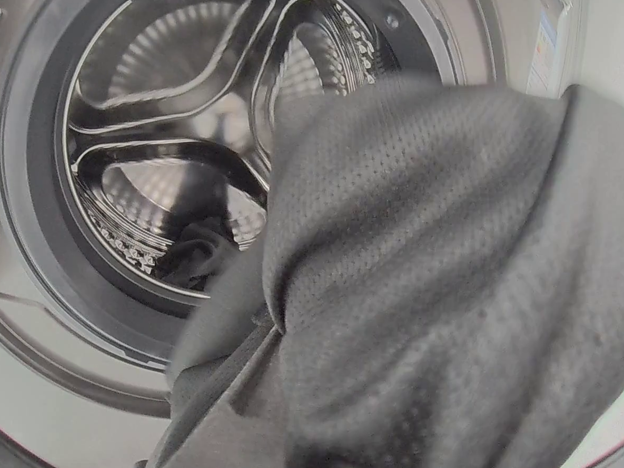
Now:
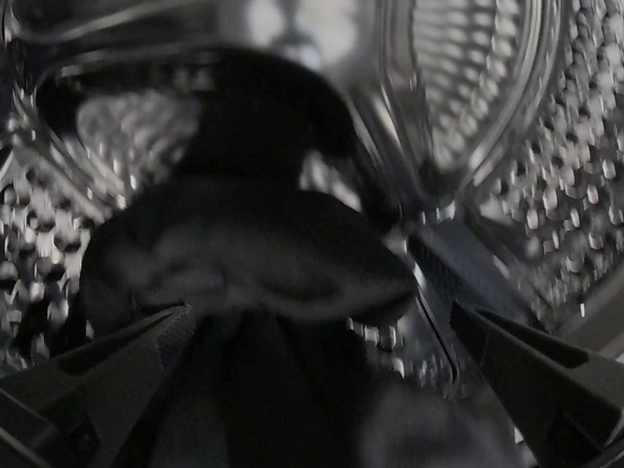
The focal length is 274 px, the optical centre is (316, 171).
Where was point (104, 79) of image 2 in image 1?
[123, 152]
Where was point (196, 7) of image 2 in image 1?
[172, 120]
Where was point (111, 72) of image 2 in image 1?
[128, 149]
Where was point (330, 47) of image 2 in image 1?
[232, 133]
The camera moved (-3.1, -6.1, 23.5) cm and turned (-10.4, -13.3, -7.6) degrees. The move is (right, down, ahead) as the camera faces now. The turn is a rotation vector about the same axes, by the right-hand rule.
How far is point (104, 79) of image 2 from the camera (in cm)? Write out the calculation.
In image 1: (123, 152)
Lens distortion: too large to triangulate
Estimated depth ≈ 17.1 cm
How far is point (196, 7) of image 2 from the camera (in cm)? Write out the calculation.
In image 1: (172, 120)
Lens distortion: too large to triangulate
Estimated depth ≈ 14.9 cm
